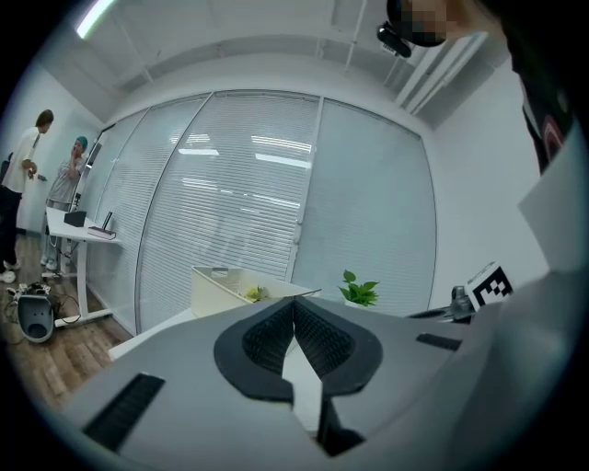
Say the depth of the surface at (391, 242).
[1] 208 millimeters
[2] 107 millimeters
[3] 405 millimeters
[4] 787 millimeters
4
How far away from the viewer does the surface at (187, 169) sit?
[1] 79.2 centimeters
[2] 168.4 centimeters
1
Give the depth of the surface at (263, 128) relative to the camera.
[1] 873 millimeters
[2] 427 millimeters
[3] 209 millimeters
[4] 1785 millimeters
1
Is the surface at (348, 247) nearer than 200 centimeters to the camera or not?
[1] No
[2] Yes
2
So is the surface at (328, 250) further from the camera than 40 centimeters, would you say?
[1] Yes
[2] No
1
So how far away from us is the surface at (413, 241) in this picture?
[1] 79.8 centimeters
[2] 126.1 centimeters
1
